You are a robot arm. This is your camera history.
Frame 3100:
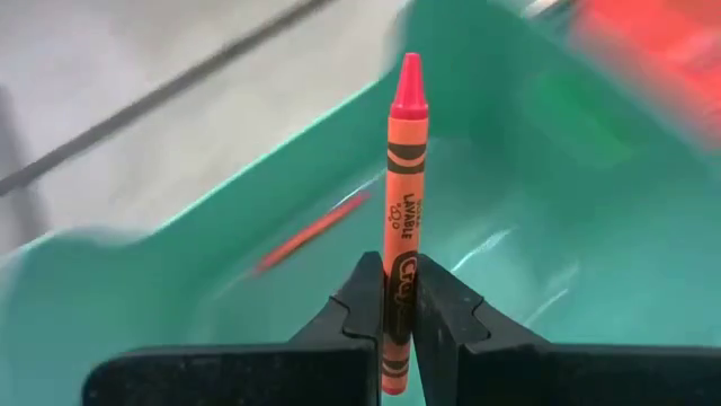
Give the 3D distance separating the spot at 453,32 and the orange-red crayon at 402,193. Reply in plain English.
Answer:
I get 145 mm.
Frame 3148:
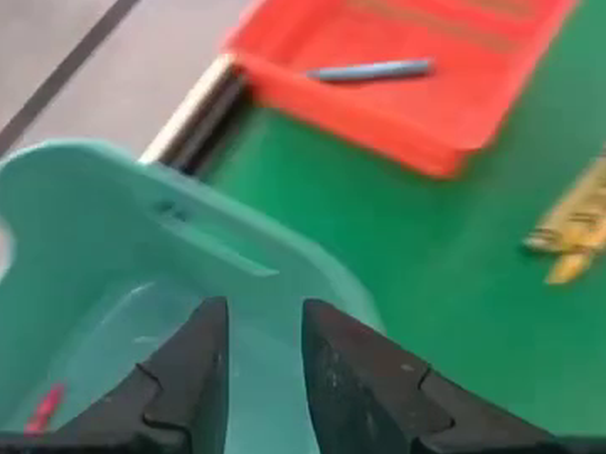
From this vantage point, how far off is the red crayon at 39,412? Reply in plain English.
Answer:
Approximately 278 mm.
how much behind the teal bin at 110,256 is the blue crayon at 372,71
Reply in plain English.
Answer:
Something like 73 mm.
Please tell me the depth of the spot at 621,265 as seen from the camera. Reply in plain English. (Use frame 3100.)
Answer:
Around 234 mm.
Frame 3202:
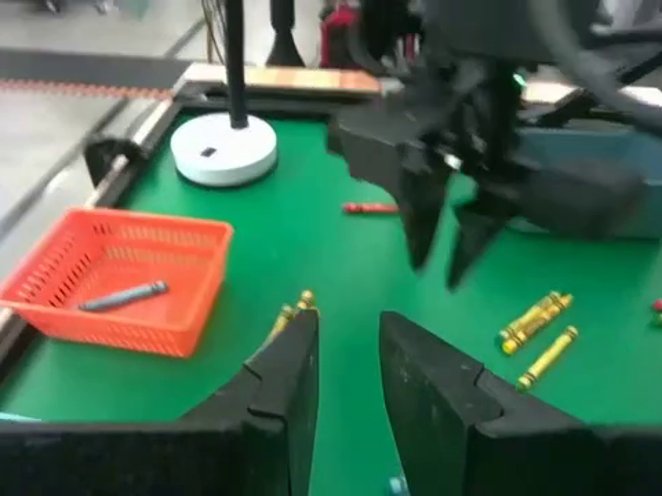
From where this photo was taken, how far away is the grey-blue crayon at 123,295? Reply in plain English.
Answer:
Estimated at 377 mm.
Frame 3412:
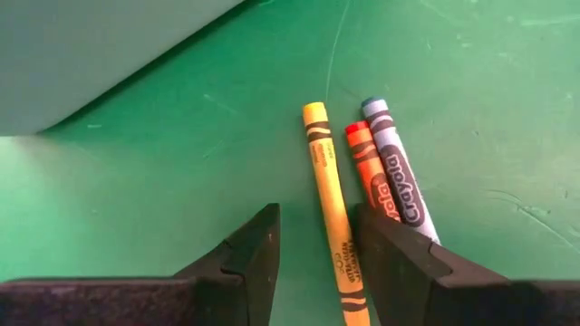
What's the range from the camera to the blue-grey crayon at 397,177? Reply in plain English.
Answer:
Close to 96 mm.
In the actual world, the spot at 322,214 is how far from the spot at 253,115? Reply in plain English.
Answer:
~45 mm
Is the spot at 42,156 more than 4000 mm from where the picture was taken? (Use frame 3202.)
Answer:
no
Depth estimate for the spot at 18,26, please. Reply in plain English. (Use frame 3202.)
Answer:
The camera is 3163 mm from the spot at 18,26.
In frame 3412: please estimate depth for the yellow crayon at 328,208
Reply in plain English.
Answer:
It's 100 mm away.
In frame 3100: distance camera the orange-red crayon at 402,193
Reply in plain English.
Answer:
That's 82 mm.
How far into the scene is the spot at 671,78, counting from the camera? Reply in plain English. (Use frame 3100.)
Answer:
It's roughly 239 mm from the lens.
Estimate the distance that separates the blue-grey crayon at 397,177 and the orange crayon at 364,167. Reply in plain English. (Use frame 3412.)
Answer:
Straight line: 11 mm.
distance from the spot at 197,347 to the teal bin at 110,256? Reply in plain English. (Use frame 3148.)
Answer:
I'd say 216 mm.
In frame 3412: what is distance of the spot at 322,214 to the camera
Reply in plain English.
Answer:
The spot at 322,214 sits about 106 mm away.
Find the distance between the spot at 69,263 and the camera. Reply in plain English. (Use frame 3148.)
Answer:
Depth: 265 mm.
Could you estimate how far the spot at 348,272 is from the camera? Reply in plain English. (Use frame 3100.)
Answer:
It's roughly 248 mm from the lens.
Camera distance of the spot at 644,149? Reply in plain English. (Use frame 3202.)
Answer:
Maybe 509 mm.
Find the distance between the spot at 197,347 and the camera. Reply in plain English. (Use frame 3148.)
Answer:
I'd say 80 mm.
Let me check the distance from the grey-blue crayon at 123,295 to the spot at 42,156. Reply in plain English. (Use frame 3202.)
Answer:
It comes to 2069 mm.
